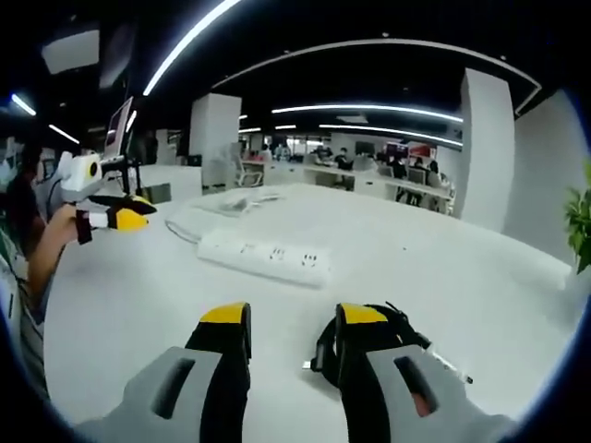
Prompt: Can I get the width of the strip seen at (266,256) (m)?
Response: 0.054 metres

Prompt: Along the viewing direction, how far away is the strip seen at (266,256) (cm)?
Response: 26.7 centimetres

